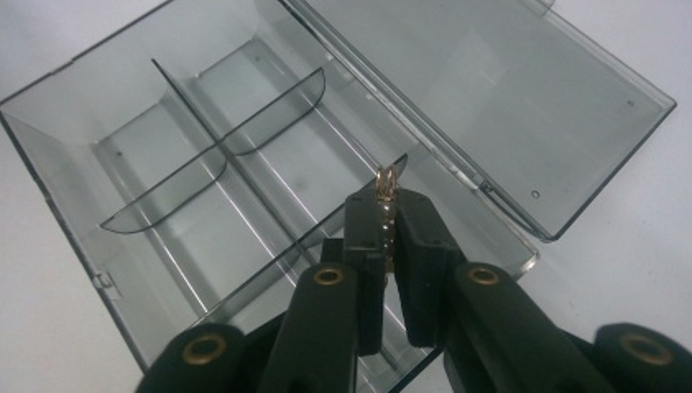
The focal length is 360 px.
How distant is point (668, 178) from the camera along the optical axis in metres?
0.170

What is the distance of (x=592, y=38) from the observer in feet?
0.640

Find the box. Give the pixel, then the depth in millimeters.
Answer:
(202, 163), 162 millimeters

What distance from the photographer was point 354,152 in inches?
7.04

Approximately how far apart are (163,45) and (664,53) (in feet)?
0.850

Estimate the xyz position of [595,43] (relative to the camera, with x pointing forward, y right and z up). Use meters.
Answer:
(0.193, 0.137, 0.084)

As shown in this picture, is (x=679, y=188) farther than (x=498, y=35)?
No

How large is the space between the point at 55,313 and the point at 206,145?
103 mm

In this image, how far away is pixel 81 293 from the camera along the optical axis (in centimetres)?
16.6

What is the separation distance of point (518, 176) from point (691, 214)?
78mm

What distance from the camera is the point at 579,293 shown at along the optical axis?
0.156 meters

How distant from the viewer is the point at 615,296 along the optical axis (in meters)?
0.155

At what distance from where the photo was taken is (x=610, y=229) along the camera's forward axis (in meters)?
0.164

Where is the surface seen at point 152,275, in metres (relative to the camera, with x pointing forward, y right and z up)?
(0.166, -0.091, -0.037)

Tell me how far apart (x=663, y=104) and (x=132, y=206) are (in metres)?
0.261

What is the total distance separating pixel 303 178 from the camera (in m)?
0.176

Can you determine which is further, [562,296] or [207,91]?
[207,91]
